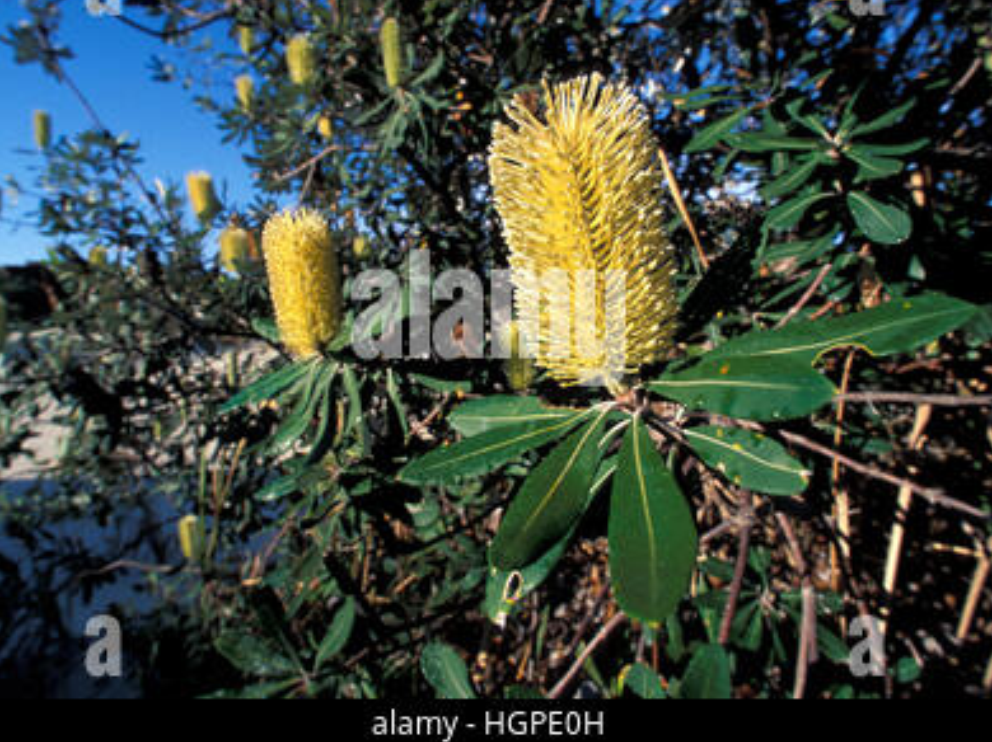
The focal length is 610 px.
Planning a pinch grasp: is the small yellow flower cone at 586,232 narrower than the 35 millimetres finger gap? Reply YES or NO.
NO
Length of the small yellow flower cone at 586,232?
116 millimetres
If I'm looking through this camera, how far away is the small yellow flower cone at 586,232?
225 millimetres
